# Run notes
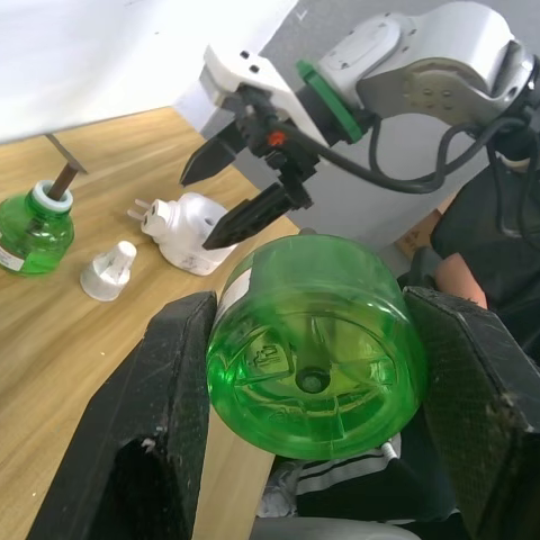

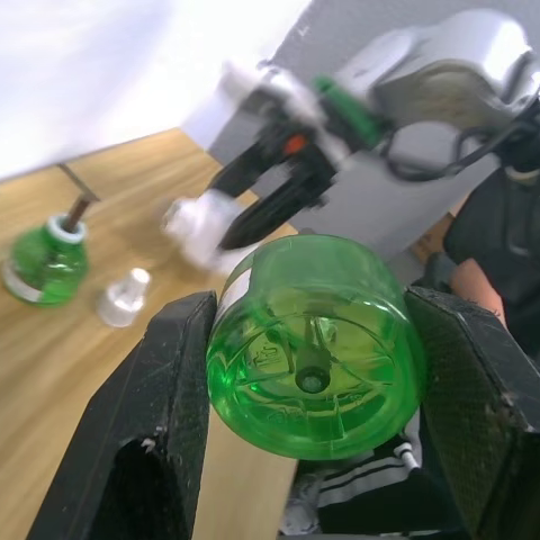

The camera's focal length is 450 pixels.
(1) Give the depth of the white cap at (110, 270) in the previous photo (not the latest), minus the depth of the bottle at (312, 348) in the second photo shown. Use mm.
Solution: 190 millimetres
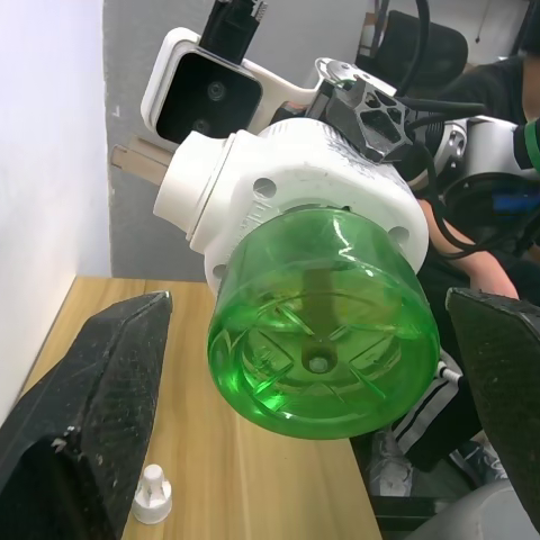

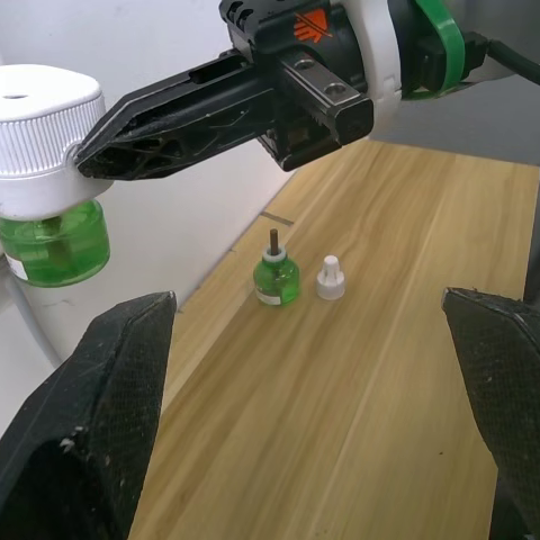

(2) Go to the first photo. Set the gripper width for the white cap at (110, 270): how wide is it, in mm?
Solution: 25 millimetres
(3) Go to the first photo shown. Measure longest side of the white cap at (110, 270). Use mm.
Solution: 42 millimetres
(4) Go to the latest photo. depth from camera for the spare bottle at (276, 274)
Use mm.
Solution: 401 millimetres
